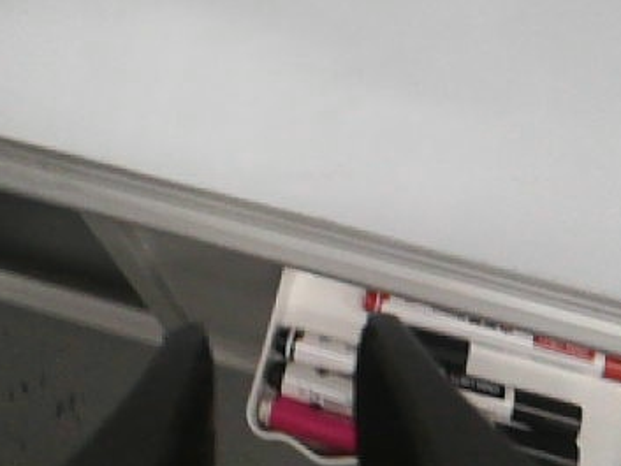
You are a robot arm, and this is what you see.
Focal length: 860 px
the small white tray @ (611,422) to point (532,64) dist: 23.1 cm
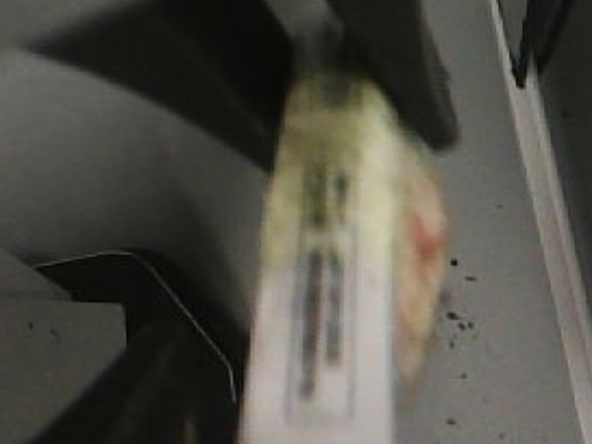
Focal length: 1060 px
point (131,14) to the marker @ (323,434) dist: 5.9 cm
